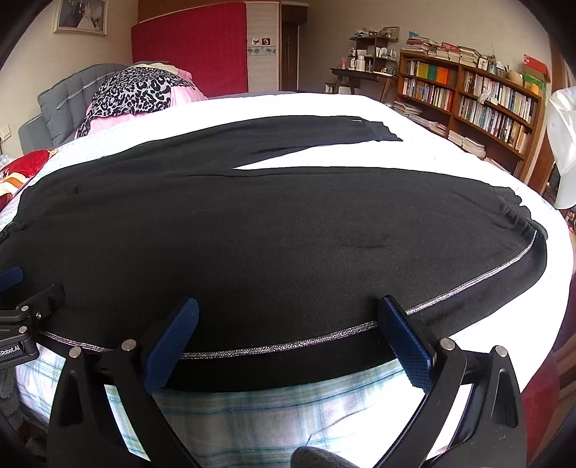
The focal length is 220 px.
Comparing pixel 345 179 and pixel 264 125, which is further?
pixel 264 125

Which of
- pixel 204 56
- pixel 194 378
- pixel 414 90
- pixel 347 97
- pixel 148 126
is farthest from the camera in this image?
pixel 204 56

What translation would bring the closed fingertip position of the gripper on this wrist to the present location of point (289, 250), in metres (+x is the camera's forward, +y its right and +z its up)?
(0.005, 0.001, 0.027)

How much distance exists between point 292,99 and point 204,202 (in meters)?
0.58

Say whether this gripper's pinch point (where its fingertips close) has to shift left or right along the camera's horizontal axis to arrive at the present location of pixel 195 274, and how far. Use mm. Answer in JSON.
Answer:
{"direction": "left", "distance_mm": 55}

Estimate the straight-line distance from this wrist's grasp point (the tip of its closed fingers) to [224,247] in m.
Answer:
0.05

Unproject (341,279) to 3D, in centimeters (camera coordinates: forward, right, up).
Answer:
(11.9, 3.1, -2.5)

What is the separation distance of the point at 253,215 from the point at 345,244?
0.223ft

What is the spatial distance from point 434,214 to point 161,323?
0.684ft

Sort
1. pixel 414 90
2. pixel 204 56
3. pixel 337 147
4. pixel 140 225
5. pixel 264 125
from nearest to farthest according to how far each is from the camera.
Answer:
pixel 140 225, pixel 337 147, pixel 264 125, pixel 414 90, pixel 204 56

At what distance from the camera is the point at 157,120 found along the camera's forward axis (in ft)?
1.71

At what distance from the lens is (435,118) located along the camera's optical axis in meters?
1.64

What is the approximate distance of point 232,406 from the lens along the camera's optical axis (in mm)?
79

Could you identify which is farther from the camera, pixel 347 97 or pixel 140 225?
pixel 347 97

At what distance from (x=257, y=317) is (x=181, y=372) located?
1.95 inches

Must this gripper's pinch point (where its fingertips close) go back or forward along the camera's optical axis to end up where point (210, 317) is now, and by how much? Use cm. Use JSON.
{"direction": "back", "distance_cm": 2.6}

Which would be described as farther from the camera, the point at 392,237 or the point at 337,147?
the point at 337,147

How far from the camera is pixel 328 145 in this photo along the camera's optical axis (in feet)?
1.06

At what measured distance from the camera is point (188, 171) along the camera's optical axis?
0.768ft

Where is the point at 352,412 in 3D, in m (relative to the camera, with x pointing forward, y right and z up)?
(0.077, 0.032, -0.084)

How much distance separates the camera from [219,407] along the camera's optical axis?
7.8 cm

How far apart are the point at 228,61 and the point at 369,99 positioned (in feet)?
10.06

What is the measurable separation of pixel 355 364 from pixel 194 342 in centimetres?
7.9

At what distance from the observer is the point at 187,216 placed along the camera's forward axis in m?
0.16

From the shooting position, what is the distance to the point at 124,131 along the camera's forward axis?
0.49 metres

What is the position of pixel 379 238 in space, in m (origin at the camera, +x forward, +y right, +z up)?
(0.142, 0.064, -0.002)

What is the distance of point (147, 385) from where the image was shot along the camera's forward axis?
1.87 inches
